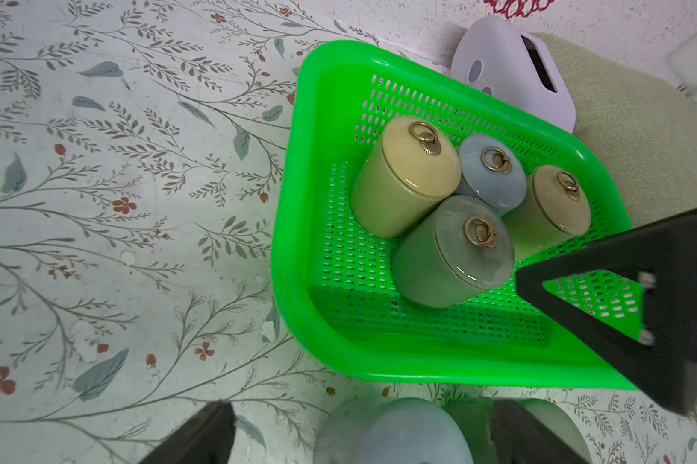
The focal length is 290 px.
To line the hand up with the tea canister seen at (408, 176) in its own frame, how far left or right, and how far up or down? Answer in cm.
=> right 3.0, then up 3.6
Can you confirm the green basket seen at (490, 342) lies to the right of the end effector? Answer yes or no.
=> yes
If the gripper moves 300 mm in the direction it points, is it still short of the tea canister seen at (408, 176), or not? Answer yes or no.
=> no
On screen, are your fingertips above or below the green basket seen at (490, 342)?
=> below
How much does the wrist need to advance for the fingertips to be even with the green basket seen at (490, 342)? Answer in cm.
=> 17.0
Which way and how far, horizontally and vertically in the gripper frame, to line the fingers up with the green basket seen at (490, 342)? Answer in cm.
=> right 12.9, then down 12.9
